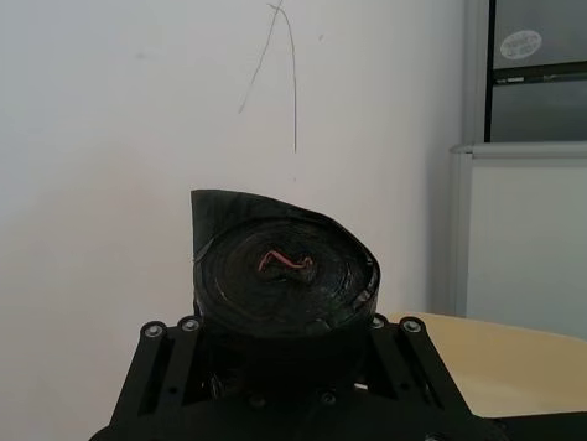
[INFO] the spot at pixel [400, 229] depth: 72.5 centimeters
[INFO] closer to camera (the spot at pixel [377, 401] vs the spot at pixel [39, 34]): The spot at pixel [377, 401]
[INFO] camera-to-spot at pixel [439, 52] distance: 83.7 centimeters
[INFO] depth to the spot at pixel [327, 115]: 47.3 centimeters
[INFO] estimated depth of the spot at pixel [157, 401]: 14.1 centimeters
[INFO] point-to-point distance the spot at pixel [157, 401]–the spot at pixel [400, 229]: 61.7 centimeters
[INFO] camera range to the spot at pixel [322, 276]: 15.0 centimeters
